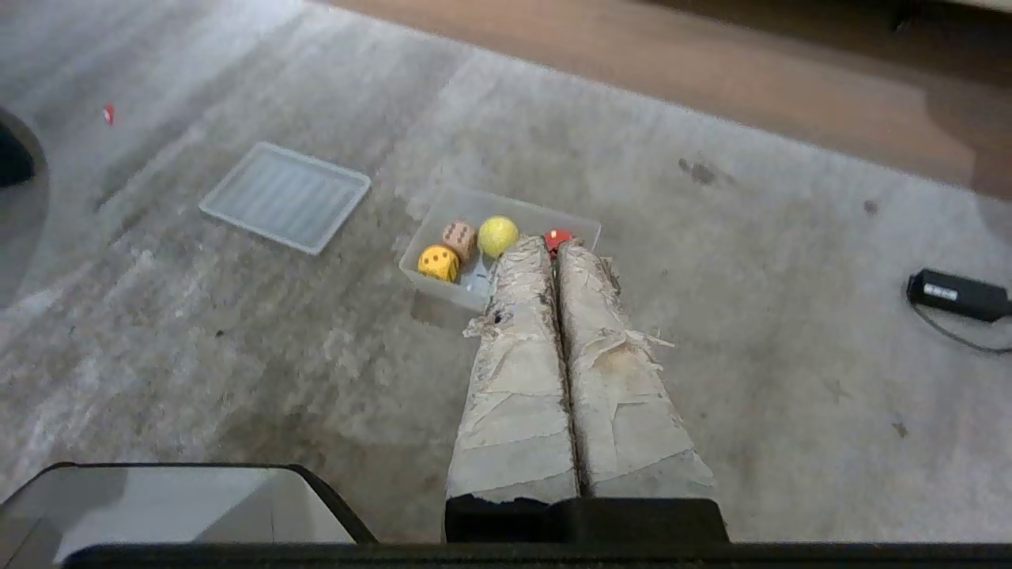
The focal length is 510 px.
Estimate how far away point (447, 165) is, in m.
0.95
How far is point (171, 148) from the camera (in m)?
1.01
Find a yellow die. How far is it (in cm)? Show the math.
Location: (437, 261)
Edge pixels: (421, 256), (458, 268)
Apparent size = √((458 − 421)² + (268 − 256)²) = 39 px
True size ≈ 6.0 cm
Depth = focal length × true size / apparent size = 510 × 6.0 / 39 = 78.5 cm
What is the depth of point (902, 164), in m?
0.91
